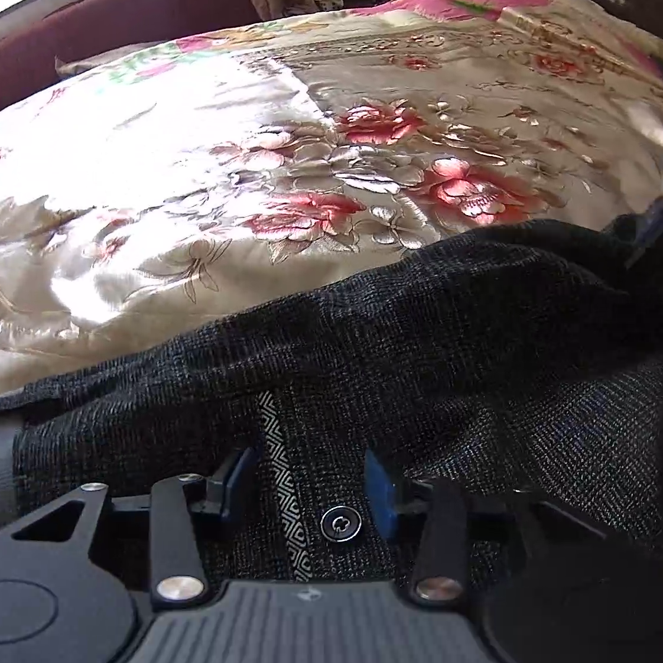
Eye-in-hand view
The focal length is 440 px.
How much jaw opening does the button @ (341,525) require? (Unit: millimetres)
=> 14
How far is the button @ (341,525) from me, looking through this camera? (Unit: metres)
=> 0.141
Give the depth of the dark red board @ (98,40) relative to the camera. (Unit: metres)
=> 1.438
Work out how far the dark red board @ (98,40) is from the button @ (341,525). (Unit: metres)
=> 2.179
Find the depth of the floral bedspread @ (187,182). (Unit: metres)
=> 0.336
